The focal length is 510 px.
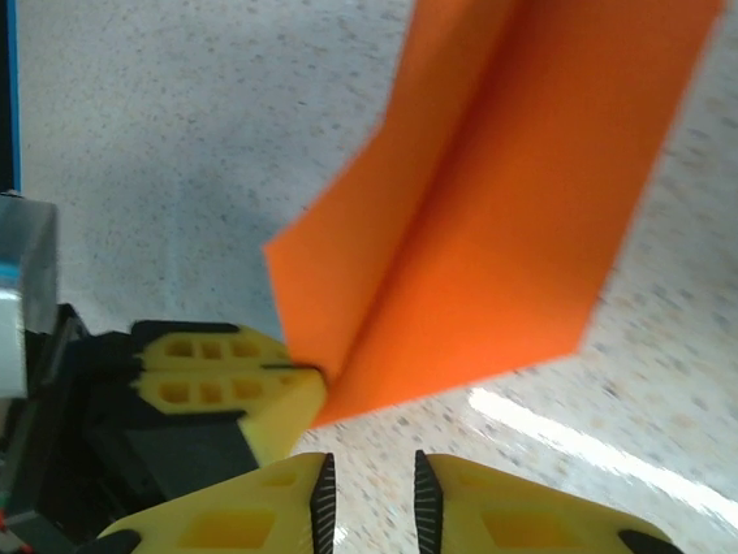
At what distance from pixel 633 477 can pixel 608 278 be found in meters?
0.055

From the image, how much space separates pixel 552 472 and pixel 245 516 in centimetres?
11.3

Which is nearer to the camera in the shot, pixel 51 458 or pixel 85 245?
pixel 51 458

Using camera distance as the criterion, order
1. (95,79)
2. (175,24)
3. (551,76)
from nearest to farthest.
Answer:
(551,76) < (175,24) < (95,79)

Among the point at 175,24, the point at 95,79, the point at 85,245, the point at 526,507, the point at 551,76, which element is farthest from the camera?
the point at 85,245

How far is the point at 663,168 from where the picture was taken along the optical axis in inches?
5.02

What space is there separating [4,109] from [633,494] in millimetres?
664

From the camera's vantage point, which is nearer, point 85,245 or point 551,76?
point 551,76

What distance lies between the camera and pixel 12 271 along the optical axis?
0.115 meters

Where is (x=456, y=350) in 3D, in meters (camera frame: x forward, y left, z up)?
(0.170, -0.029, -0.025)

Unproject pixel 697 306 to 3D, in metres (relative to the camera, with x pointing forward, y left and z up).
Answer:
(0.124, -0.081, -0.007)

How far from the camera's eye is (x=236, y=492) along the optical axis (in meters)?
0.073

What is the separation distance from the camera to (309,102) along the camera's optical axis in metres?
0.214

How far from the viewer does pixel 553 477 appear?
152 mm

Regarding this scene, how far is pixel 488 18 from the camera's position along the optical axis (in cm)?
15.0

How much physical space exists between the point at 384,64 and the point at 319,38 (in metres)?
0.039

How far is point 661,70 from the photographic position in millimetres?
126

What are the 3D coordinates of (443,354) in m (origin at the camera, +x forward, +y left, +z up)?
(0.173, -0.025, -0.026)

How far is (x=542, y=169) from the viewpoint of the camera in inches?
5.70

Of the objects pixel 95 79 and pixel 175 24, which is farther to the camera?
pixel 95 79

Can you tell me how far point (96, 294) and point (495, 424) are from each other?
344 millimetres

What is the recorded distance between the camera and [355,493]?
0.693 ft

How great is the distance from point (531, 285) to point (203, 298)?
0.194 metres
